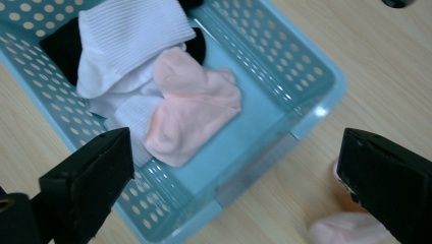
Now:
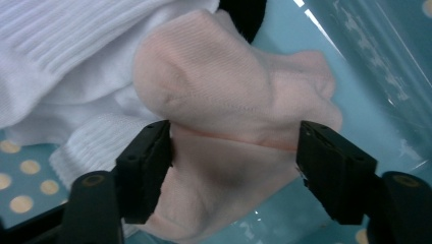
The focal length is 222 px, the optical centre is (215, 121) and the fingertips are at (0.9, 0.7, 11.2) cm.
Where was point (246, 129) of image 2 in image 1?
[197, 93]
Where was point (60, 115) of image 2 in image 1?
[111, 102]
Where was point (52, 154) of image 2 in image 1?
[105, 120]
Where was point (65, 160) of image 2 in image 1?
[113, 120]
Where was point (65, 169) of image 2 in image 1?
[112, 126]
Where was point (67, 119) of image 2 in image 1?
[113, 105]
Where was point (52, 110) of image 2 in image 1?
[108, 98]
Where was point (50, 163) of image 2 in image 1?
[104, 124]
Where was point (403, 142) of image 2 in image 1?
[273, 105]
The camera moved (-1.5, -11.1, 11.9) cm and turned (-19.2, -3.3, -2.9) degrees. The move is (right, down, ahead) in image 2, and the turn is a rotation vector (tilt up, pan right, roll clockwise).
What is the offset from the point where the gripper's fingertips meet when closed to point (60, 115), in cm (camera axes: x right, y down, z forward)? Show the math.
Match in image 1: (111, 102)
Lens distortion: small
Without the rotation = (111, 102) rotated by (19.2, 3.3, 2.9) degrees = (121, 18)
Disparity in y = 18 - 115 = -97 px
Pixels from centre = 18 - 121 = -103 px
Depth = (focal length * move down - pixels from centre * move ahead) / disparity = (222 * (-11.1) - (-103) * 11.9) / (-97) = (-2464.2 - (-1225.7)) / (-97) = -1238.5 / (-97) = 12.8 cm
Right of the camera = (x - centre x) * depth / focal length = (60 - 215) * 12.8 / 222 = -8.9 cm
Down from the camera = (y - centre y) * depth / focal length = (115 - 121) * 12.8 / 222 = -0.3 cm
Offset = (right, down, depth) - fingertips = (-8.9, -0.3, 12.8) - (0.9, 0.7, 11.2) = (-9.8, -1.0, 1.6) cm
If I closed now, would that point be between the fingertips? no
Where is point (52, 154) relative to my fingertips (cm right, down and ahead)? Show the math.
Match in image 1: (105, 120)
Lens distortion: small
Without the rotation = (105, 120) rotated by (19.2, 3.3, 2.9) degrees = (116, 38)
Disparity in y = 38 - 154 = -116 px
Pixels from centre = 38 - 121 = -83 px
Depth = (focal length * move down - pixels from centre * move ahead) / disparity = (222 * (-11.1) - (-83) * 11.9) / (-116) = (-2464.2 - (-987.7)) / (-116) = -1476.5 / (-116) = 12.7 cm
Right of the camera = (x - centre x) * depth / focal length = (52 - 215) * 12.7 / 222 = -9.3 cm
Down from the camera = (y - centre y) * depth / focal length = (154 - 121) * 12.7 / 222 = 1.9 cm
Offset = (right, down, depth) - fingertips = (-9.3, 1.9, 12.7) - (0.9, 0.7, 11.2) = (-10.2, 1.2, 1.5) cm
If I closed now, would that point be between the fingertips? no
